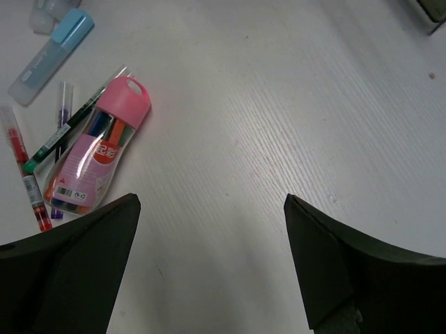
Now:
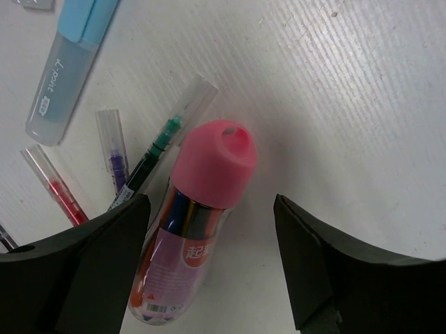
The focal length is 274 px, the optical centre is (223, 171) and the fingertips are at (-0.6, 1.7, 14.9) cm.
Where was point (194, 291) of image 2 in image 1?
[97, 185]
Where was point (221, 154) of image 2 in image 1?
[129, 88]
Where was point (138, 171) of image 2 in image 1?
[76, 114]
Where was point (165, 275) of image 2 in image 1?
[76, 163]
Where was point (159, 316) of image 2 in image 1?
[64, 199]
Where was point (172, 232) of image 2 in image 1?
[90, 135]
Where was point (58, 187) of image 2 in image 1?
[14, 133]
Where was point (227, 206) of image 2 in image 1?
[131, 122]
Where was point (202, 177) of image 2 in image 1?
[116, 98]
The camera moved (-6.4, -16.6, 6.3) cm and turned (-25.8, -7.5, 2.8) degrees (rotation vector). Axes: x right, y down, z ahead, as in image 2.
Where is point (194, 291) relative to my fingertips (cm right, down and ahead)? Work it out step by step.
Match in image 1: (97, 185)
Lens distortion: small
With the camera's turn undone = (97, 185) rotated by (25.8, 7.5, -2.8) degrees = (129, 64)
Shift in y = 64 - 291 = -227 px
Pixels from centre = 64 - 171 = -107 px
Depth = (focal length · move down - pixels from centre · move ahead) / shift = (274 · (-16.6) - (-107) · 6.3) / (-227) = (-4548.4 - (-674.1)) / (-227) = -3874.3 / (-227) = 17.1 cm
Right of the camera = (x - centre x) · depth / focal length = (194 - 223) · 17.1 / 274 = -1.8 cm
Down from the camera = (y - centre y) · depth / focal length = (291 - 171) · 17.1 / 274 = 7.5 cm
From the fingertips = (right, down, depth) - fingertips = (-1.8, 7.5, 17.1) - (-0.6, 1.7, 14.9) = (-1.2, 5.8, 2.2) cm
Would the fingertips close on that exact spot? no
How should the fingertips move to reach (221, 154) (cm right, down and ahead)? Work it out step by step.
Match in image 1: (129, 88)
Lens distortion: small
With the camera's turn undone = (129, 88) rotated by (25.8, 7.5, -2.8) degrees = (139, -67)
Shift in y = -67 - 154 = -221 px
Pixels from centre = -67 - 171 = -238 px
Depth = (focal length · move down - pixels from centre · move ahead) / shift = (274 · (-16.6) - (-238) · 6.3) / (-221) = (-4548.4 - (-1499.4)) / (-221) = -3049 / (-221) = 13.8 cm
Right of the camera = (x - centre x) · depth / focal length = (221 - 223) · 13.8 / 274 = -0.1 cm
Down from the camera = (y - centre y) · depth / focal length = (154 - 171) · 13.8 / 274 = -0.9 cm
From the fingertips = (right, down, depth) - fingertips = (-0.1, -0.9, 13.8) - (-0.6, 1.7, 14.9) = (0.5, -2.6, -1.1) cm
Would the fingertips close on that exact spot? no
